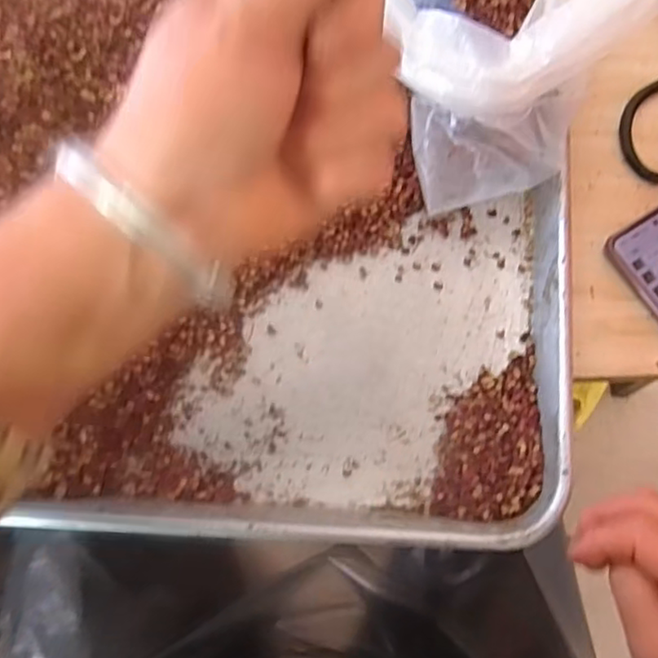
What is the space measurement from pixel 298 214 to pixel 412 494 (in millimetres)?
213

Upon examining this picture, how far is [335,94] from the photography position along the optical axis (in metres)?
0.206

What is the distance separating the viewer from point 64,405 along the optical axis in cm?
25.0

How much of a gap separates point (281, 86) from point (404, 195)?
240 mm

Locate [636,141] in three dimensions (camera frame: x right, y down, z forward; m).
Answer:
(0.219, -0.134, 0.424)

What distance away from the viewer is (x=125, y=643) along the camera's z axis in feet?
1.672

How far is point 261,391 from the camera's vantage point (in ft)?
1.354

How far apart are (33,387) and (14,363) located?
0.042 ft

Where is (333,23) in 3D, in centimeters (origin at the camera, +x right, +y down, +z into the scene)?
(0.2, -9.4, 19.6)

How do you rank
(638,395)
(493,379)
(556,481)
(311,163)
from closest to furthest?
1. (311,163)
2. (556,481)
3. (493,379)
4. (638,395)

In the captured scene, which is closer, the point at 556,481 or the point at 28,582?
the point at 556,481

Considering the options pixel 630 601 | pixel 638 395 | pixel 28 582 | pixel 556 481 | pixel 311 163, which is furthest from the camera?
pixel 638 395

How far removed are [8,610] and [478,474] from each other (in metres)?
0.398

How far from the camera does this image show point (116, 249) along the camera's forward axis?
213 millimetres

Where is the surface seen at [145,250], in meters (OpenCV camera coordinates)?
(-0.056, -0.025, 0.215)

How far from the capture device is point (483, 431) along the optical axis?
0.371 m

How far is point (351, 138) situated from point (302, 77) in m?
0.027

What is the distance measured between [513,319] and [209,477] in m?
0.207

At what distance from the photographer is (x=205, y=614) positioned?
52.5 cm

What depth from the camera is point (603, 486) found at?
1.066 m

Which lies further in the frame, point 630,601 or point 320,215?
point 630,601

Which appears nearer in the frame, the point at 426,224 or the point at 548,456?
the point at 548,456

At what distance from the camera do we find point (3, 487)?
253mm
